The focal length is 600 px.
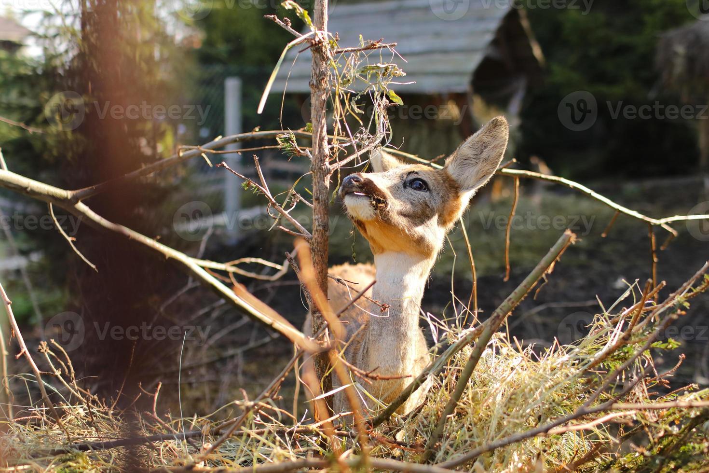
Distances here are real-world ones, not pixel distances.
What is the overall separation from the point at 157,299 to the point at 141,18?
274 cm

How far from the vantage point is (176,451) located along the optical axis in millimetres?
2371

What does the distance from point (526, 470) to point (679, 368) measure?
346 cm

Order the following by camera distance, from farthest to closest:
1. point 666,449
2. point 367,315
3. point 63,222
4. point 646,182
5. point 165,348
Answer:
1. point 646,182
2. point 63,222
3. point 165,348
4. point 367,315
5. point 666,449

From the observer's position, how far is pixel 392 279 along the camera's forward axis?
284 cm

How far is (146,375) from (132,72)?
2.62 meters

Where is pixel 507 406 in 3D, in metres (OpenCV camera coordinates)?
(0.61, 0.68, 2.40)

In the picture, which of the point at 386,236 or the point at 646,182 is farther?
the point at 646,182

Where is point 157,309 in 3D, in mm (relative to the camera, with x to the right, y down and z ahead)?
(-1415, 525, 4289)

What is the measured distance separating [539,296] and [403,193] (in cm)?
473

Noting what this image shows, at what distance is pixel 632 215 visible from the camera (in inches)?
122

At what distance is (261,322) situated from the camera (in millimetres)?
2926

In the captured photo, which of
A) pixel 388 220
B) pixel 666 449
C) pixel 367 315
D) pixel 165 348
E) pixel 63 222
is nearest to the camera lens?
pixel 666 449

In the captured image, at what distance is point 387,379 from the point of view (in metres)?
2.28

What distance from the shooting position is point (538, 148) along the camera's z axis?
17.5 metres

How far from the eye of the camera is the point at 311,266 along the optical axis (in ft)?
7.88

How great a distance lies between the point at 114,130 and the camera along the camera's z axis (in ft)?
16.0

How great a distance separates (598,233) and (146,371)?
792 centimetres

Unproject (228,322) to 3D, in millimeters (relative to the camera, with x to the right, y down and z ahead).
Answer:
(-1369, 933, 6508)

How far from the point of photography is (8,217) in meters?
6.47

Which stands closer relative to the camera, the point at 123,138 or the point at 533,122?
the point at 123,138

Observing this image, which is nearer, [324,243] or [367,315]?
[324,243]

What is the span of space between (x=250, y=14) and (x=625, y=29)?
397 inches
